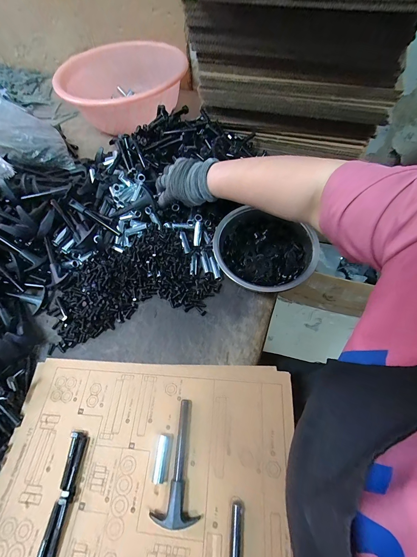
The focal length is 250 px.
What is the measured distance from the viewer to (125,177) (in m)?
0.526

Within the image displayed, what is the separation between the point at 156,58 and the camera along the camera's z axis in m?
0.811

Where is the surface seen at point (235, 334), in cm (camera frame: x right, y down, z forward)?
(4.4, 9.4, 42.4)

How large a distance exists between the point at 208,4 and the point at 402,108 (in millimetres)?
701

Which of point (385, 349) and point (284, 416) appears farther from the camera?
point (284, 416)

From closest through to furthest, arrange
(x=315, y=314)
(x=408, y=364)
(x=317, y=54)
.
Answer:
(x=408, y=364)
(x=317, y=54)
(x=315, y=314)

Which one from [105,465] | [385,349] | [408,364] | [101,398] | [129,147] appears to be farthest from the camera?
[129,147]

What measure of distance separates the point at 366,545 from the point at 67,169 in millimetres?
861

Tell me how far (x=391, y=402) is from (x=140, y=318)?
1.216 feet

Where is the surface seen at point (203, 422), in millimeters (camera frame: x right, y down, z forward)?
(-7, 195, 343)

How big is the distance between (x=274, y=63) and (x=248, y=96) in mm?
71

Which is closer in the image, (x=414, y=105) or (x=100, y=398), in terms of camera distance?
(x=100, y=398)

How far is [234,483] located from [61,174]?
30.12 inches

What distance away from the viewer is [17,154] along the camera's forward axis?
0.622 m

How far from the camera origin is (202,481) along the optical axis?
31.2cm

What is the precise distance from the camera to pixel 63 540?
293mm

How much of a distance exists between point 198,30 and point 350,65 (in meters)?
0.293

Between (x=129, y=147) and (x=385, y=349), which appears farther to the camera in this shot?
(x=129, y=147)

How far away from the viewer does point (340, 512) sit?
161 mm

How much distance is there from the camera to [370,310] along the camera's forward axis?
248mm

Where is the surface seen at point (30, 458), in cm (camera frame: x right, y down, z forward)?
(-23.9, 24.1, 33.9)

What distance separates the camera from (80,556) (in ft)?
0.938

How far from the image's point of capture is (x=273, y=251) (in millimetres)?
469
